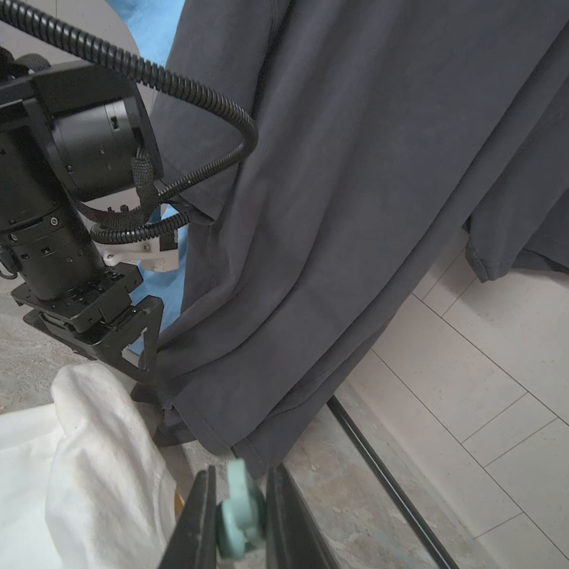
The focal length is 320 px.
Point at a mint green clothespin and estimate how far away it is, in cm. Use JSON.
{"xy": [238, 517], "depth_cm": 7.1}
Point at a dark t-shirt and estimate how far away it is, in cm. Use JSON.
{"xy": [366, 197], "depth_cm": 32.3}
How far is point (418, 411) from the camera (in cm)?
51.2
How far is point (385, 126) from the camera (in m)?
0.295
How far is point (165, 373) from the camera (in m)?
0.416
